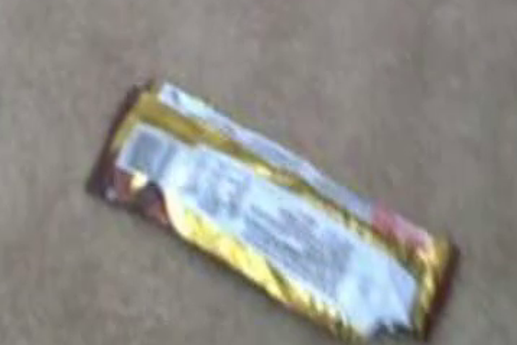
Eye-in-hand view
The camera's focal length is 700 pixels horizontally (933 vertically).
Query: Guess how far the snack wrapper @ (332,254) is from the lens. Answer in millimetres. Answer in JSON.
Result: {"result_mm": 380}
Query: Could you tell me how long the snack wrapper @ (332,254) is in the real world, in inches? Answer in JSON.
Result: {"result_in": 8.0}
